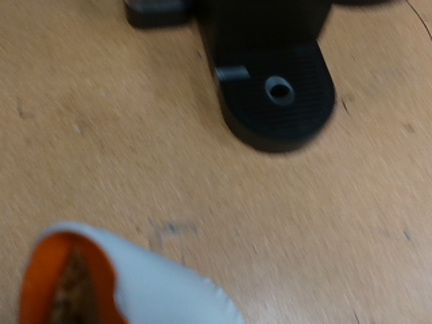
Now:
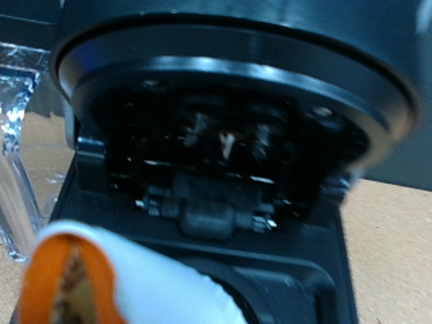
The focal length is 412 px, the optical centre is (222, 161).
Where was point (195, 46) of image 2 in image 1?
out of view
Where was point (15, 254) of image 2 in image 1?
out of view
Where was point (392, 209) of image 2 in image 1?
out of view
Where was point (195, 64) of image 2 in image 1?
out of view
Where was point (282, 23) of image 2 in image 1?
out of view
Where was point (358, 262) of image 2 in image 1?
out of view
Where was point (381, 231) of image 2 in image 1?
out of view
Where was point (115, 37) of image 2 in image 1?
out of view
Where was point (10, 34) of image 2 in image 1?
out of view
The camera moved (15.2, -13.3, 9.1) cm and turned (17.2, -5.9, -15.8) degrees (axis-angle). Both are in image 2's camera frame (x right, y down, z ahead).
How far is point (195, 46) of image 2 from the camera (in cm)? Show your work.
Same point in image 1: out of view, so can't triangulate
Depth ≈ 8.4 cm
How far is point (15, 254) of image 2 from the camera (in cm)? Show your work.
Same point in image 1: out of view, so can't triangulate
Depth ≈ 26.1 cm
